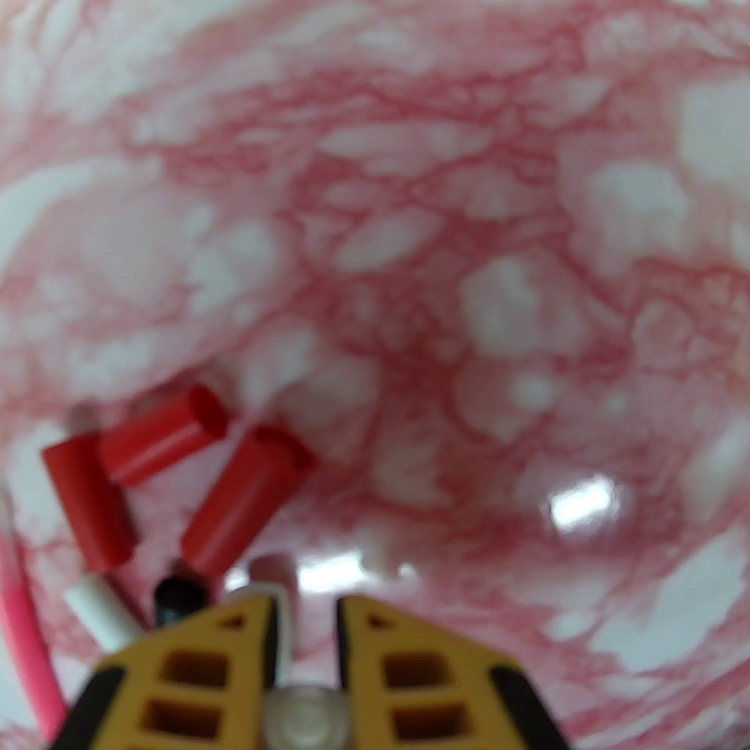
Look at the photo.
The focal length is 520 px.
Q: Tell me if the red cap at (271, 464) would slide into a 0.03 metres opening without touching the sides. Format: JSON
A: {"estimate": true}
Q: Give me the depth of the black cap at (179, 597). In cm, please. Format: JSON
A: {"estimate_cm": 12.4}
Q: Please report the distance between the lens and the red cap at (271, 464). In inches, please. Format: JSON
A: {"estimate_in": 4.1}
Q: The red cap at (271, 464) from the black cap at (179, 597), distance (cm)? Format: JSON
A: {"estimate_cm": 5.4}
